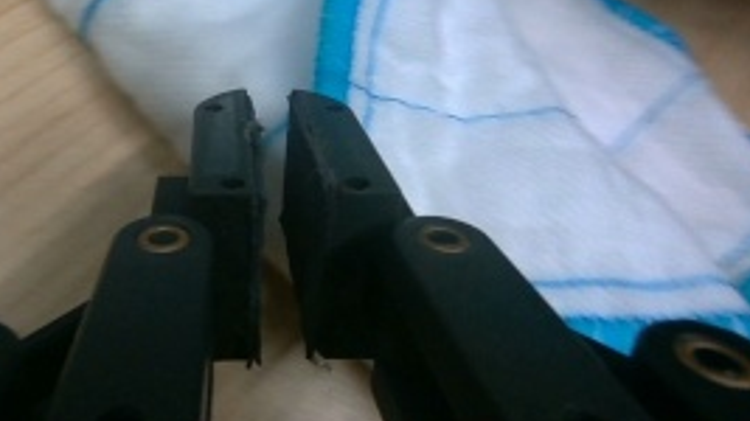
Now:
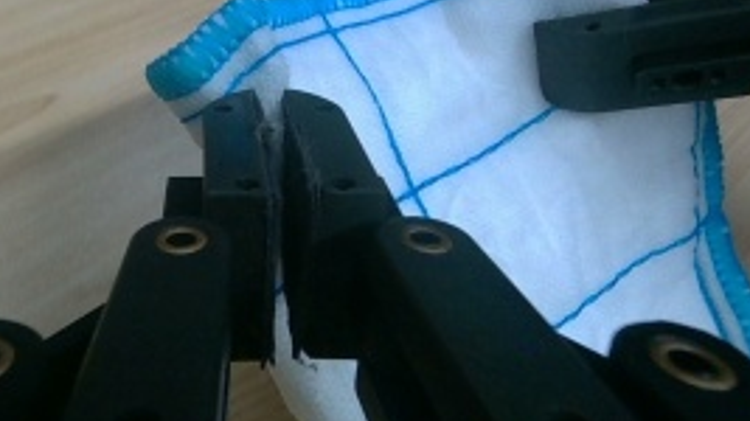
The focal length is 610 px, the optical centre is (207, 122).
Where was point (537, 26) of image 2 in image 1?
moved
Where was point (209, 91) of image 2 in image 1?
moved
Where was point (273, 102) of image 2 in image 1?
moved
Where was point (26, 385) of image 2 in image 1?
on the gripper
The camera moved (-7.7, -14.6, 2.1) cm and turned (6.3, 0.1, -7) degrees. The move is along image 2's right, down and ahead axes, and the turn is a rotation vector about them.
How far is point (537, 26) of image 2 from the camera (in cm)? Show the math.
Match in image 1: it moved, so can't triangulate
Depth ~ 13.0 cm
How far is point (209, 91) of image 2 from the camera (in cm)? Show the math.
Match in image 1: it moved, so can't triangulate
Depth ~ 10.1 cm
